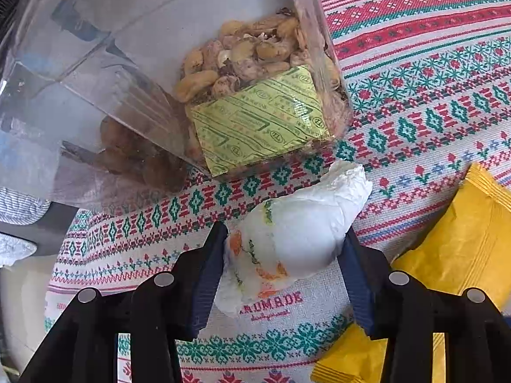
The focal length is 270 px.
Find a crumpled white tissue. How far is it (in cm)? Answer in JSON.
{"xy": [301, 239], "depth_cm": 9.5}
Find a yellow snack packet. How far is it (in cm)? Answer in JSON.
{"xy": [472, 239], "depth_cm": 9.9}
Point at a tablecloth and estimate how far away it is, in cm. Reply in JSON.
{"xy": [437, 72], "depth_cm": 14.4}
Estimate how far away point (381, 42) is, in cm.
16.2
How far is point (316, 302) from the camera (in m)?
0.122
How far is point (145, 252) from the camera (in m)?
0.162
